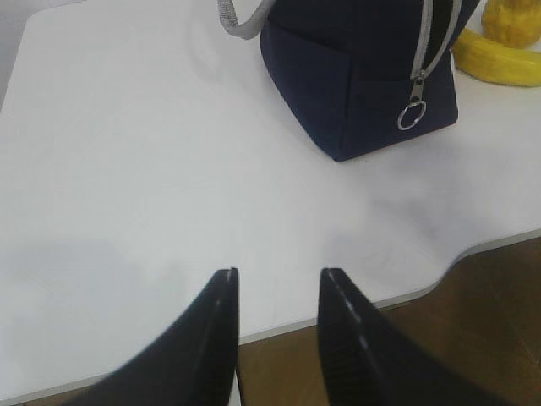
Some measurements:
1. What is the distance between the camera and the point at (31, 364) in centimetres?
32.8
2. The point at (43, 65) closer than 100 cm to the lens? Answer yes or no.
Yes.
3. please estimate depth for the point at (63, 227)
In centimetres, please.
40.7
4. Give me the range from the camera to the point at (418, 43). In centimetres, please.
33.0
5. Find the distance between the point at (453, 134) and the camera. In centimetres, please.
42.6
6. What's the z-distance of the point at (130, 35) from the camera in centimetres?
60.5
